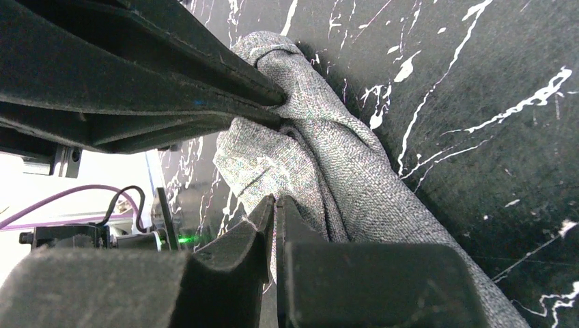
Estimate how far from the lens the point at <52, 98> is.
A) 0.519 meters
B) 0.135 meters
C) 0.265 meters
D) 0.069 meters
D) 0.069 meters
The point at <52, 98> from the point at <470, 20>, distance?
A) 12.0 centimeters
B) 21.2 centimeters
A) 12.0 centimeters
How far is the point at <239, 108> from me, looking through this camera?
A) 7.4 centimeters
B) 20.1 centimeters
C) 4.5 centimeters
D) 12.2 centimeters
D) 12.2 centimeters
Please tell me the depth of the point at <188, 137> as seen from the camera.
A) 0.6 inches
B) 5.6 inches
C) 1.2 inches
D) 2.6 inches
B) 5.6 inches
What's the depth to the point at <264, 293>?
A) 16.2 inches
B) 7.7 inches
B) 7.7 inches
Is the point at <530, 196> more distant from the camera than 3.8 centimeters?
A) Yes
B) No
A) Yes
